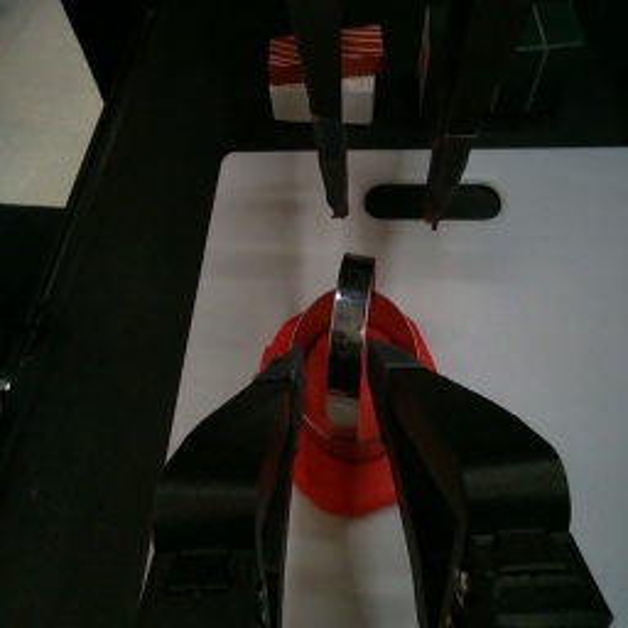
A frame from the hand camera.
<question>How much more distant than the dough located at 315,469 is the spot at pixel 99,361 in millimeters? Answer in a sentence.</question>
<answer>Relative to the dough located at 315,469, the spot at pixel 99,361 is further back by 54 mm.</answer>
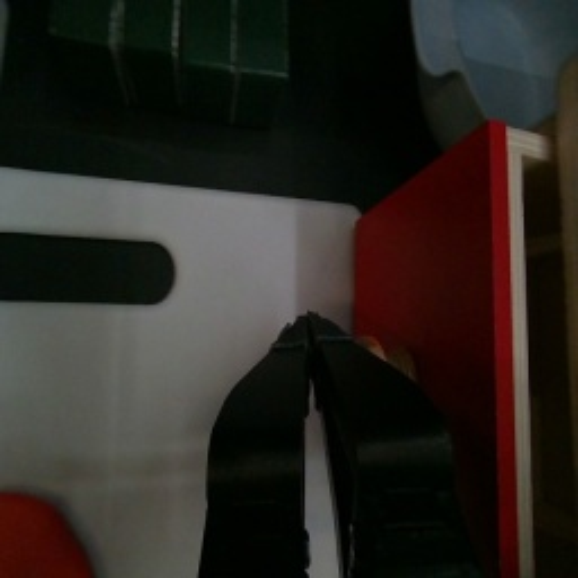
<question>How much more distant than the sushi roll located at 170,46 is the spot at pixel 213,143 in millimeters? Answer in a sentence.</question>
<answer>Relative to the sushi roll located at 170,46, the spot at pixel 213,143 is further back by 35 mm.</answer>
